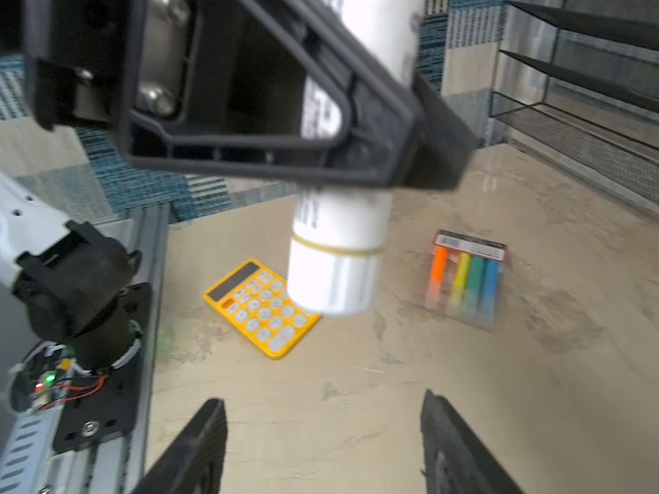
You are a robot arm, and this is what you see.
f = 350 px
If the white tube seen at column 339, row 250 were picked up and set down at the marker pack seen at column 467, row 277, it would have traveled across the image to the right.
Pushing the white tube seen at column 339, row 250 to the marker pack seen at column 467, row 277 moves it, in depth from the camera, farther
